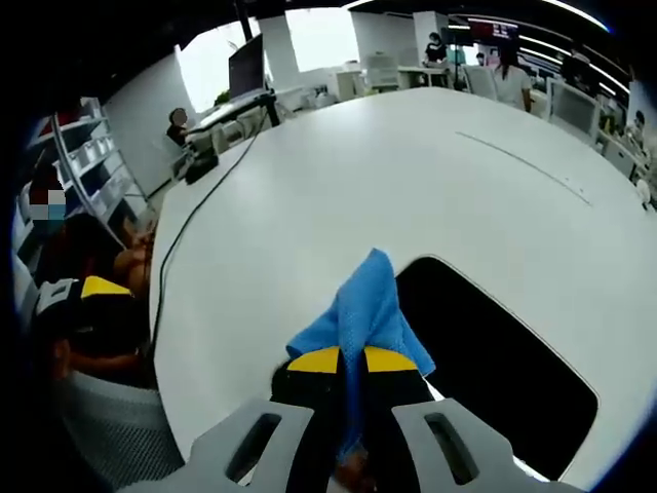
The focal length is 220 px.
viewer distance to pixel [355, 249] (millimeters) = 190
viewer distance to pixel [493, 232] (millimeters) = 174
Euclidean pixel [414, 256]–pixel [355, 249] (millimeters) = 51
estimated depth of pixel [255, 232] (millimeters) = 232
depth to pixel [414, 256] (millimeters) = 174
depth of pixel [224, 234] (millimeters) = 243
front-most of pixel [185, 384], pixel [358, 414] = pixel [358, 414]
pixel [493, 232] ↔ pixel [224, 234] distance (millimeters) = 301
